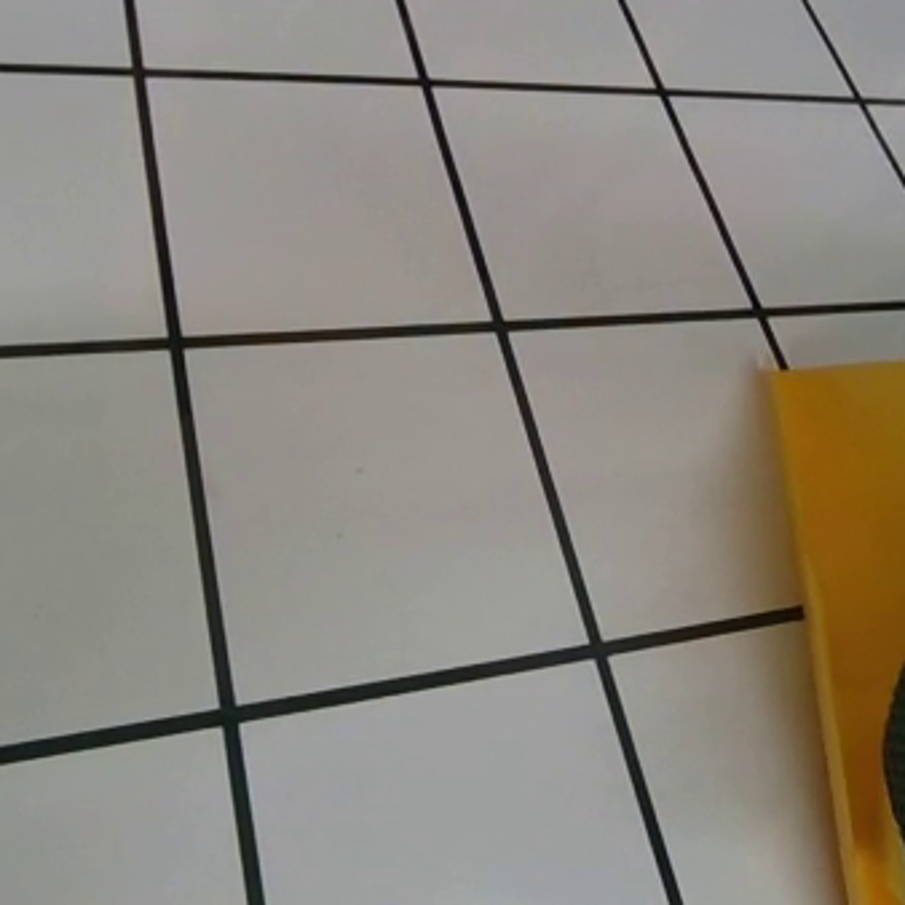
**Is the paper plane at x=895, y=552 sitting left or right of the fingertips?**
right

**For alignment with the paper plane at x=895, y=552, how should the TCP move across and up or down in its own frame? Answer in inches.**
5.8 to the right / 5.1 down

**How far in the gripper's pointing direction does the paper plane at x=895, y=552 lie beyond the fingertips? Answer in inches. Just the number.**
7.2

